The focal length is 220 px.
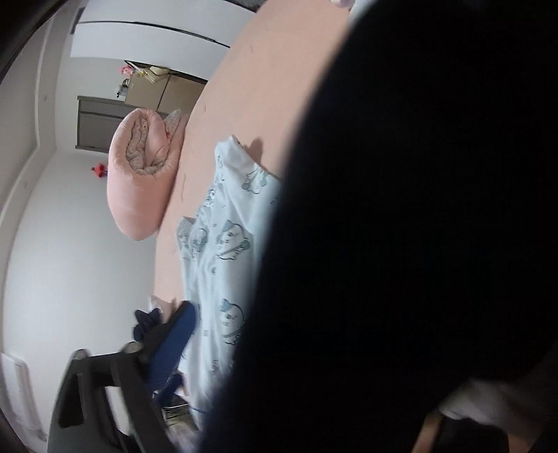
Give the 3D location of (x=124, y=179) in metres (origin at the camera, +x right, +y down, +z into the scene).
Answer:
(-0.689, -0.287, 0.761)

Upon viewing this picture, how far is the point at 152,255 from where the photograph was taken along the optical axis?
2161 mm

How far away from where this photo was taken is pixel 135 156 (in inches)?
33.19

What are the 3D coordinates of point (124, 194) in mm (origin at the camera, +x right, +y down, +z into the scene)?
(-700, -224, 784)

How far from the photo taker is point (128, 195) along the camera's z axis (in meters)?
0.795

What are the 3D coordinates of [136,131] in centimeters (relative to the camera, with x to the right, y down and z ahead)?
(-78.5, -62.2, 89.2)

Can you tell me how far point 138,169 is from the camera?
0.842 meters

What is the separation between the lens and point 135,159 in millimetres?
840

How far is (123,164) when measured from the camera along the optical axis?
0.790m

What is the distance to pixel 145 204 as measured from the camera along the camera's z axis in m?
0.864

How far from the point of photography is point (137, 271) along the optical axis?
1.985 meters

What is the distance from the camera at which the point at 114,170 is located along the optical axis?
0.757 meters
